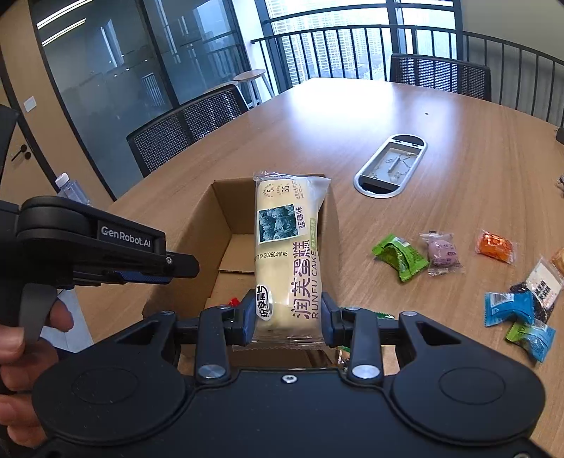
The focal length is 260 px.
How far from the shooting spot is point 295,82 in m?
2.13

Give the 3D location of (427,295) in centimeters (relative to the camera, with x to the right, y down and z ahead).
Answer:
(16.2, 7.3, 27.4)

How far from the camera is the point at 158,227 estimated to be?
478 millimetres

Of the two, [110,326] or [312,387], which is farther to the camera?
[110,326]

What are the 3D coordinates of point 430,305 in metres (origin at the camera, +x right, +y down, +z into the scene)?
(0.163, 0.083, 0.263)

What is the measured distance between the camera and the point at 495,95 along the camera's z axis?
3.641 ft

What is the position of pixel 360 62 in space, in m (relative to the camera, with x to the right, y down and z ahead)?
(0.536, -1.271, 1.610)

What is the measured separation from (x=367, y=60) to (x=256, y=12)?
1.29 metres

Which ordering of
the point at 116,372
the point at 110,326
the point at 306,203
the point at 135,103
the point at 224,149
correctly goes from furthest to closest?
the point at 135,103 > the point at 224,149 > the point at 110,326 > the point at 306,203 > the point at 116,372

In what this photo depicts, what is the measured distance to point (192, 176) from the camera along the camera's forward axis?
1.960ft

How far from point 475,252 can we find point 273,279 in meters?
0.31

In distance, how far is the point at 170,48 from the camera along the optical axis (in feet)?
5.15

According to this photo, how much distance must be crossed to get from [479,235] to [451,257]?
0.09 m

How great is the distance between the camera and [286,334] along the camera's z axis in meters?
0.13

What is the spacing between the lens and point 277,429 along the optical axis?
0.04 m

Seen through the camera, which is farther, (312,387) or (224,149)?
(224,149)

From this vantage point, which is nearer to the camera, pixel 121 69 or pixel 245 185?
pixel 245 185

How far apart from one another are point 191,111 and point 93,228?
92.0cm

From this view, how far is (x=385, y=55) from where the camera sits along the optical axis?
1.47m

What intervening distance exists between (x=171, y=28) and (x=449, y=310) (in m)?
2.42

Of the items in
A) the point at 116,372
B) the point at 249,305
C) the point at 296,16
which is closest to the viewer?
the point at 116,372

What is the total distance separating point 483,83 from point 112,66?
7.313ft

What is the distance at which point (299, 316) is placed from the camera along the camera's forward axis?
0.13 m
